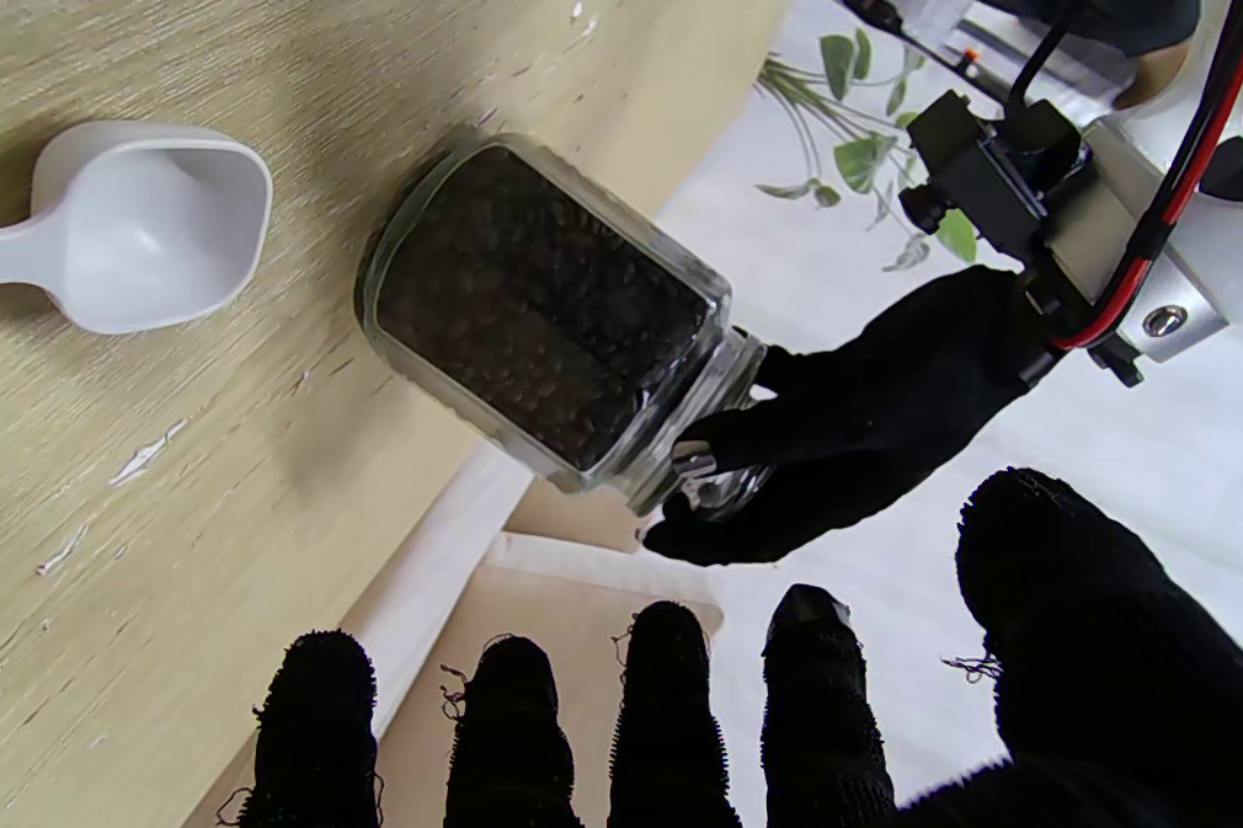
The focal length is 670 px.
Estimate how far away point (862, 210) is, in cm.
94.3
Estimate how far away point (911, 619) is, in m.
0.637
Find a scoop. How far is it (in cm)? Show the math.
Pixel: (126, 226)
Endpoints: (75, 126), (75, 324)
Size in the image = 324 − 126 = 198 px
Physical size ≈ 3.7 cm
Distance = focal length × physical size ÷ size in the image = 670 × 3.7 ÷ 198 = 12.5 cm
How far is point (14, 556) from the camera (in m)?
0.180
